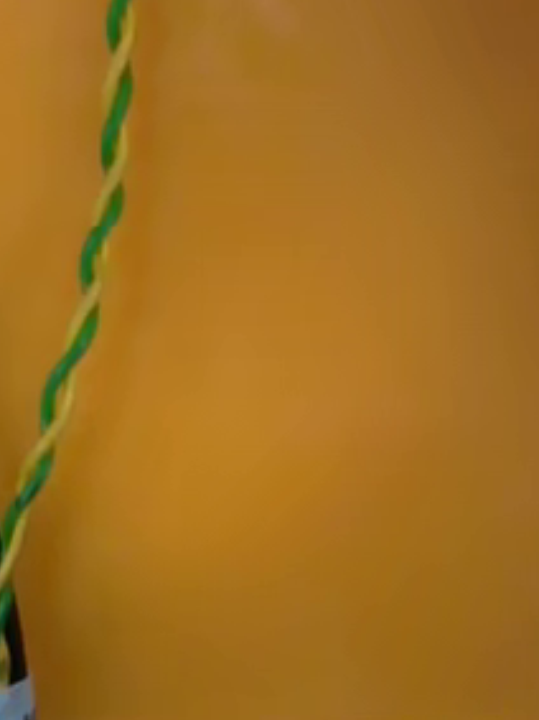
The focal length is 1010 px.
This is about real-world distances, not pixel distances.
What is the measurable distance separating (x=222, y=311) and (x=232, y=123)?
15mm

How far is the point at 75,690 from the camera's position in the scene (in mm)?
89

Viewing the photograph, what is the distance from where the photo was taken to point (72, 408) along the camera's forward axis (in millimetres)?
82

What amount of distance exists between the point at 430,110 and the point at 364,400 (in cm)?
2.4

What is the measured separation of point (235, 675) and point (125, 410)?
27 mm

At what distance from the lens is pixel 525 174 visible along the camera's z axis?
83mm

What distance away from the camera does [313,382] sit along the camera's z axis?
8.5 centimetres

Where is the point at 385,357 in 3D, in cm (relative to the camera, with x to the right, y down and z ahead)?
(0.9, 0.0, 8.5)

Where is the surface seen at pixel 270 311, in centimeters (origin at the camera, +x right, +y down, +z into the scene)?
(0.0, -0.4, 8.3)

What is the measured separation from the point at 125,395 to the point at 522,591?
0.040 meters

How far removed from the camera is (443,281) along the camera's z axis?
0.276 feet

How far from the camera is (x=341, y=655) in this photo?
92 millimetres

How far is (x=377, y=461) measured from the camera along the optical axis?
87 mm

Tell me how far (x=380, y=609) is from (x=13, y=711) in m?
0.034

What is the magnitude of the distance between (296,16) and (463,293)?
1.01 inches

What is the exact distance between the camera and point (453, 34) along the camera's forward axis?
79 millimetres

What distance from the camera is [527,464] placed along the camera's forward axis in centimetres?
8.9

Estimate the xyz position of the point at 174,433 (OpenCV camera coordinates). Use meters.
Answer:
(-0.008, 0.006, 0.084)
